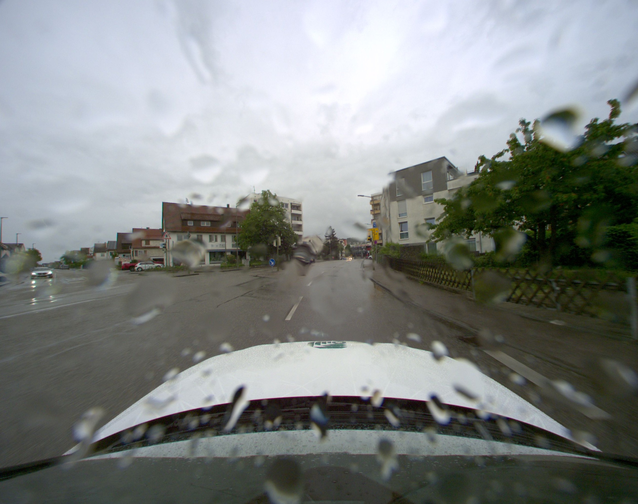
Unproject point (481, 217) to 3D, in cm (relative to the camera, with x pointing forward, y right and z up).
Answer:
(992, 658, 138)

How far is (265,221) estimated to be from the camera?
143ft

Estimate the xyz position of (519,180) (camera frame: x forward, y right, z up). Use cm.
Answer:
(877, 719, 253)

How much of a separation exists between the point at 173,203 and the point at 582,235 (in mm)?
55708

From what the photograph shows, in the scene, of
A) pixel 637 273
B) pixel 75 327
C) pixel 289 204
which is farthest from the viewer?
pixel 289 204

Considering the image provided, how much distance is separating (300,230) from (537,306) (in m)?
61.4

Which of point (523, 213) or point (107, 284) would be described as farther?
point (107, 284)

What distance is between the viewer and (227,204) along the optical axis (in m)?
53.6

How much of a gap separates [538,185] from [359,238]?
21.4 meters

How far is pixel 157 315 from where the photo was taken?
641 cm

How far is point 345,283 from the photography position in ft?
38.7

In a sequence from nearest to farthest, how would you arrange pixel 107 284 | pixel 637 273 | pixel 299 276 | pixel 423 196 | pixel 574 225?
pixel 637 273
pixel 574 225
pixel 299 276
pixel 107 284
pixel 423 196

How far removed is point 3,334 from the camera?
16.7 ft

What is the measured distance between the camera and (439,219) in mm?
11405

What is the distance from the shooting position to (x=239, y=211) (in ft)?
178

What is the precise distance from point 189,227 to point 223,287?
38.9m

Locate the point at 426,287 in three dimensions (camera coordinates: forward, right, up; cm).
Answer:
(887, 382, -135)

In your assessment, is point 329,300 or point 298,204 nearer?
point 329,300

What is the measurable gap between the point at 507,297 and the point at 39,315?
528 inches

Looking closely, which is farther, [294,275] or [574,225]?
[294,275]

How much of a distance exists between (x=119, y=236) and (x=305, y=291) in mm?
89069

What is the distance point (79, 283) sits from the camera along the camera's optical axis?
1991cm

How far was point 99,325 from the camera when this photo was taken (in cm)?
546
